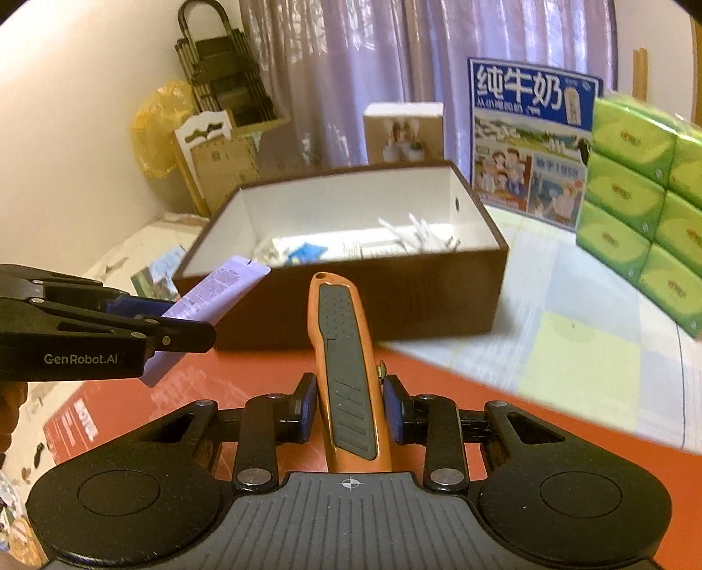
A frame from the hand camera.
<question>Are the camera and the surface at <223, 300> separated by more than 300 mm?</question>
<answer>No</answer>
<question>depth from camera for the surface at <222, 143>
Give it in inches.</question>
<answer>~43.5 in</answer>
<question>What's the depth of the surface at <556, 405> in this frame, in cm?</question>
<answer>~26.9 cm</answer>
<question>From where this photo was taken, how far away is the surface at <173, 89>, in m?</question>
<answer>~1.174 m</answer>
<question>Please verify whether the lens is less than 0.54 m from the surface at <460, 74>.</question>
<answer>No</answer>
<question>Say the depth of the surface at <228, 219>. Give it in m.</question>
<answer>~0.450 m</answer>
